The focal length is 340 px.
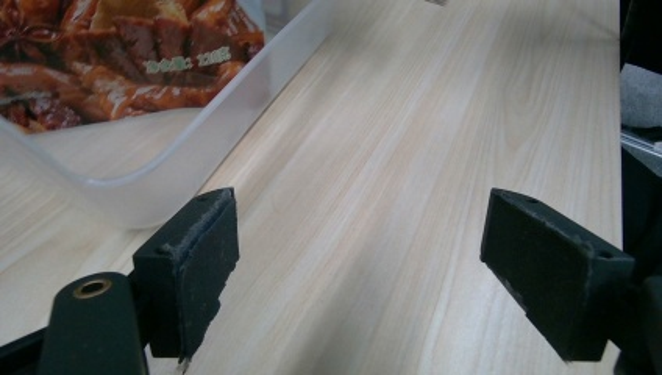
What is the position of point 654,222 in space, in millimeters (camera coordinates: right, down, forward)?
(277, 30, 289)

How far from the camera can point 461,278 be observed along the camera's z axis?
6.54 inches

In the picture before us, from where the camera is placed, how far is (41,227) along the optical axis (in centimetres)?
16.0

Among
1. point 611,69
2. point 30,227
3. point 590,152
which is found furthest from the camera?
point 611,69

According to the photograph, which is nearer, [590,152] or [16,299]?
[16,299]

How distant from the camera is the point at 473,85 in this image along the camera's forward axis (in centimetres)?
25.7

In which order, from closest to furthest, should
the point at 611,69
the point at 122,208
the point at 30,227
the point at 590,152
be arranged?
the point at 122,208, the point at 30,227, the point at 590,152, the point at 611,69

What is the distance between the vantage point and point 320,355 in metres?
0.14

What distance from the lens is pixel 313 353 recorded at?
0.14m

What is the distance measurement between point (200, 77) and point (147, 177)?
81 mm

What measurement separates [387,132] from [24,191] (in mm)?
201

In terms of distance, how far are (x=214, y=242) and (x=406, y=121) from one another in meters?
0.18

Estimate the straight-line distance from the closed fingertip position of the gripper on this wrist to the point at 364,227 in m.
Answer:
0.07

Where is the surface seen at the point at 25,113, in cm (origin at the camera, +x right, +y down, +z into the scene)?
(-15.9, -3.9, 17.5)

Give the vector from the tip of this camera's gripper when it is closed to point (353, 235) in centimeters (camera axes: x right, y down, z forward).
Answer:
(0.2, 1.7, 6.1)

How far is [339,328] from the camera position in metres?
0.15

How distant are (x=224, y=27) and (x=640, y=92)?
5.763ft

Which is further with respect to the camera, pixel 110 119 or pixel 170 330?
pixel 110 119

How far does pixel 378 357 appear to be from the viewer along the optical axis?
0.14m

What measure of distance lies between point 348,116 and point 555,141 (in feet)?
0.47

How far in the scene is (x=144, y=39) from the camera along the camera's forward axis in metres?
0.16

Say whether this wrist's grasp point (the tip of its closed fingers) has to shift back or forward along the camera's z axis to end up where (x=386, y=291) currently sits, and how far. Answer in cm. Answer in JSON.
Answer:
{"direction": "forward", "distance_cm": 4.6}

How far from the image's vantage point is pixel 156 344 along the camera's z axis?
64 mm

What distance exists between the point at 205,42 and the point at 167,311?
14.9 centimetres

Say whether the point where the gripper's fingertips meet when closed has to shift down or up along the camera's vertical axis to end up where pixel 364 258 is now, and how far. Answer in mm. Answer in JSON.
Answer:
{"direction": "down", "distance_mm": 27}

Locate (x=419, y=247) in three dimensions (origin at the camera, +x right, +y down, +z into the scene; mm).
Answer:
(45, 31, 174)

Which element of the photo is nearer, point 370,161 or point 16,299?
point 16,299
